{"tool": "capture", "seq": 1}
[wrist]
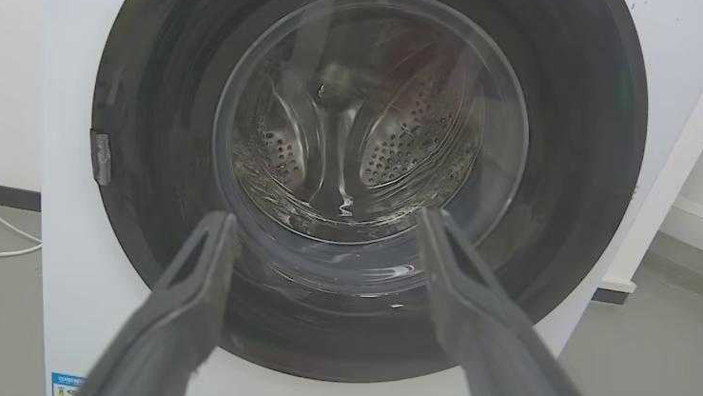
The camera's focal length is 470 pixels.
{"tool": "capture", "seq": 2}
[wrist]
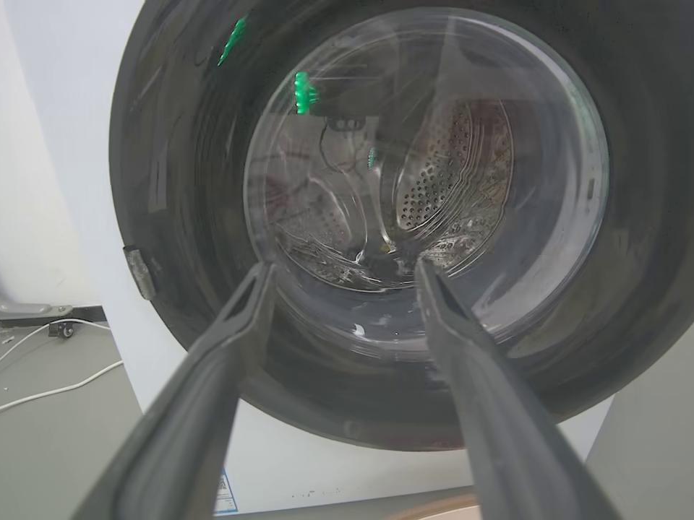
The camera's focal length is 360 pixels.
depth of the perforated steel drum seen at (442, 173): 36.8cm
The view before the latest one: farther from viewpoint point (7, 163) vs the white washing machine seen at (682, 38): point (7, 163)
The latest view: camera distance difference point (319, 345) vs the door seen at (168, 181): 9.9cm
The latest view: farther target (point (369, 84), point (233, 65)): point (369, 84)
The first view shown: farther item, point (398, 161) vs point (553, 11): point (398, 161)
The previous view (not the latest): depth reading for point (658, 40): 42.9cm
